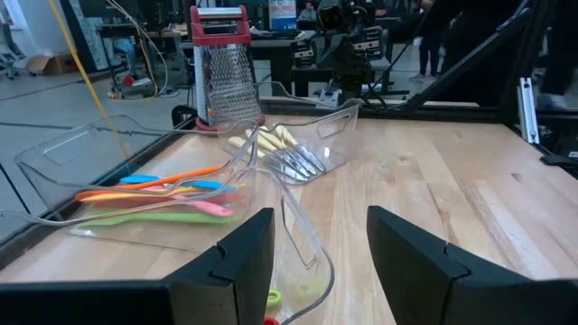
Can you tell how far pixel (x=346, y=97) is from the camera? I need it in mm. Somewhere near 719 mm.
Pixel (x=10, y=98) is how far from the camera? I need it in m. 3.751 m or so.
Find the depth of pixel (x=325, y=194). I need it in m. Roughly 0.432 m.
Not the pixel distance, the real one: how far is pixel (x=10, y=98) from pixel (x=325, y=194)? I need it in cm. They're about 504.5 cm apart.
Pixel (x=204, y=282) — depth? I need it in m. Close to 0.057 m.
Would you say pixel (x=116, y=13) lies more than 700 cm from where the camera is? No
